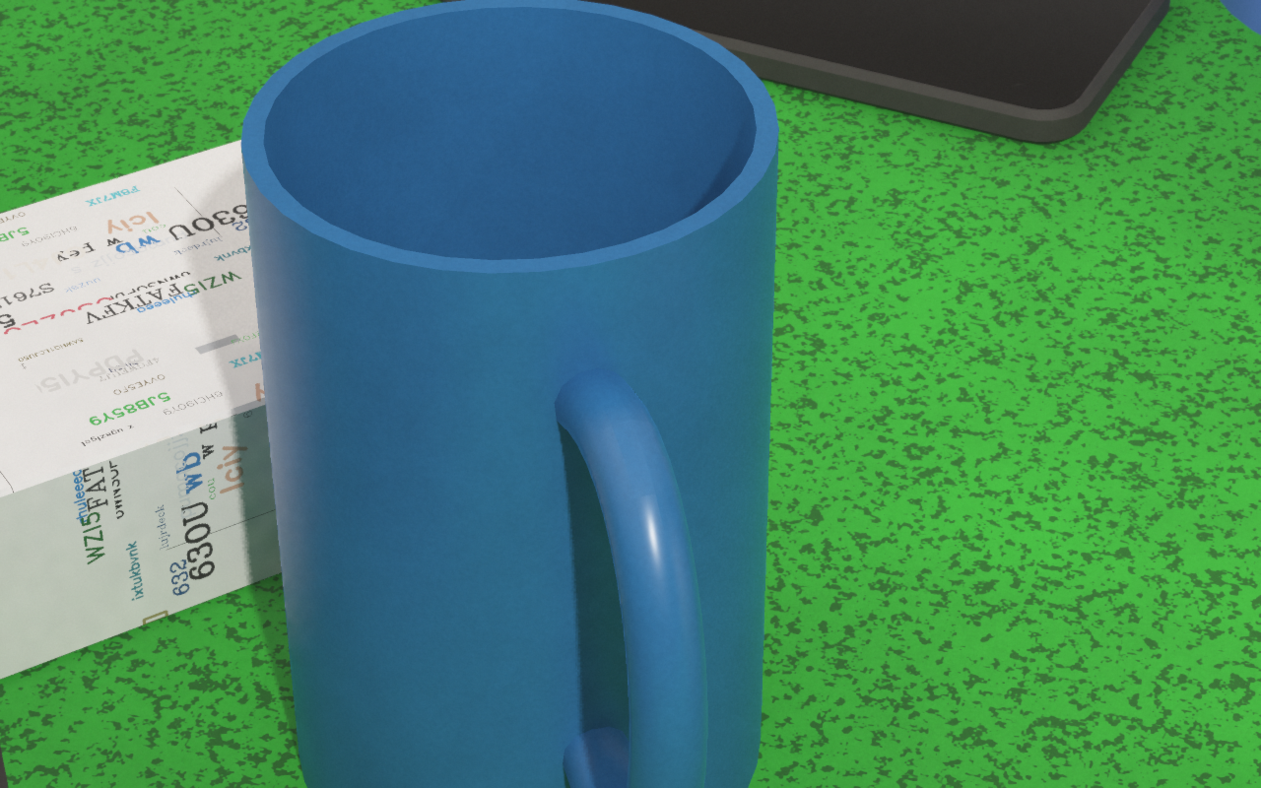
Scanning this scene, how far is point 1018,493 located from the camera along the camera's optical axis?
1.665ft

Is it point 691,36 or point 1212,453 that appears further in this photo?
point 1212,453

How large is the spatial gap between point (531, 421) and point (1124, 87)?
10.94 inches

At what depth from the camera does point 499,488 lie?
385 millimetres

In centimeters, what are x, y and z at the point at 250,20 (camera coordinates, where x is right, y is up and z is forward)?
(-8.4, 8.3, 64.6)

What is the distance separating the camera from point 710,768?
1.417 feet

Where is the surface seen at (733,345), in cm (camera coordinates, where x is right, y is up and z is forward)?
(1.4, 0.7, 39.1)

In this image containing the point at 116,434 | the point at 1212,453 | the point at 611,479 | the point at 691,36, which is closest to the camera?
the point at 611,479

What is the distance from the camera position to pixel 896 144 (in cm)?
60.2

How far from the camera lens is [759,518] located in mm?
420

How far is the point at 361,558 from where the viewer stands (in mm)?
401

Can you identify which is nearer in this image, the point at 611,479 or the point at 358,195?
the point at 611,479

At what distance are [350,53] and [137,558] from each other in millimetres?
102

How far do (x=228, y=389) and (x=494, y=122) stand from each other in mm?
71

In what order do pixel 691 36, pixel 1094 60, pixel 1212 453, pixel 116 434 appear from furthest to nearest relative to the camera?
1. pixel 1094 60
2. pixel 1212 453
3. pixel 116 434
4. pixel 691 36

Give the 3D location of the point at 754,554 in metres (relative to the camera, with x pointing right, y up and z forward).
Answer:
(0.018, -0.023, 0.421)

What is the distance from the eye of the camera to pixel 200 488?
0.471 metres

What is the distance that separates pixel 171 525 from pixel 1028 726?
0.140 metres

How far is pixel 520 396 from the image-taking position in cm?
37.6

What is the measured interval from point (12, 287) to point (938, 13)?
227 mm

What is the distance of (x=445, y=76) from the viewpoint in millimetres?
426

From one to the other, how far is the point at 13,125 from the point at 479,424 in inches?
10.33

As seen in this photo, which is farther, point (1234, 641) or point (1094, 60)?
point (1094, 60)
